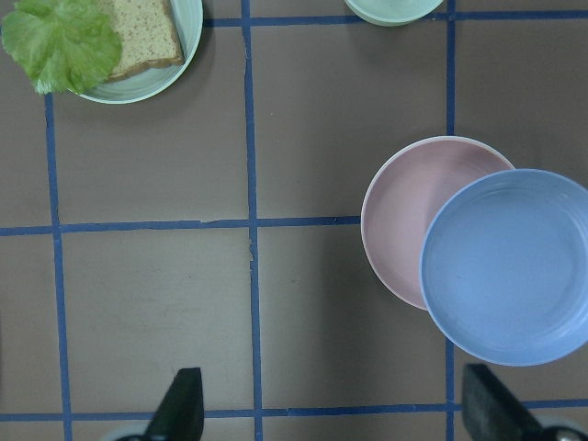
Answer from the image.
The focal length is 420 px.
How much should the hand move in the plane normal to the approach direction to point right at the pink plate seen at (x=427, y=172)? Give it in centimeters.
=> 14.6 cm right, 8.0 cm up
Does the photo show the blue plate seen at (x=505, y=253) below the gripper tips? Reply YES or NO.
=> NO
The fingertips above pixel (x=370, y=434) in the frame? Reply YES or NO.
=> YES
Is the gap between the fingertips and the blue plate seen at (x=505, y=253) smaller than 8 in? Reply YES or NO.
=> NO
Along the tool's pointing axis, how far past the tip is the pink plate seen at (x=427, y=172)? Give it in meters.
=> 0.363 m
